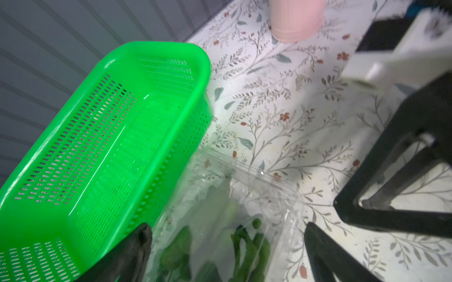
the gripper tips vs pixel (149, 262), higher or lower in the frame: Higher.
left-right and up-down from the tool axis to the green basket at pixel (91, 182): Left: 27.4 cm, down: 13.0 cm.
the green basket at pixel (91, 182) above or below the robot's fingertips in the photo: Above.
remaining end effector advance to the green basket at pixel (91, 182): 19.0 cm.
